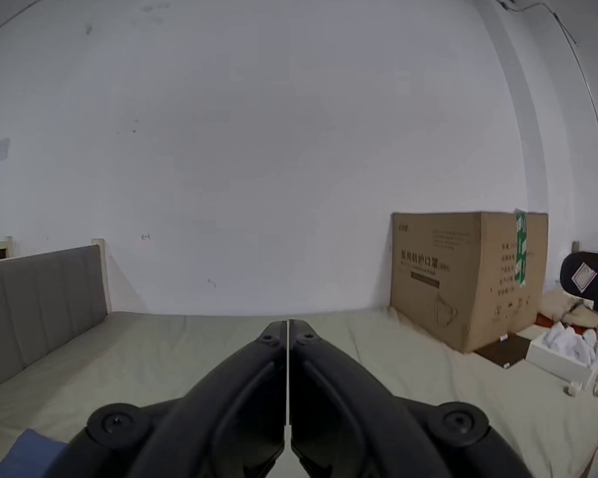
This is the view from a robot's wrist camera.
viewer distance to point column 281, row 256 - 118 cm
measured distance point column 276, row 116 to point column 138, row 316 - 122 cm
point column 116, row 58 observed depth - 92 cm
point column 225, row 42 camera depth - 103 cm
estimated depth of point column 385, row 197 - 124 cm
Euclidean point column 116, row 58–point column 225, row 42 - 69 cm
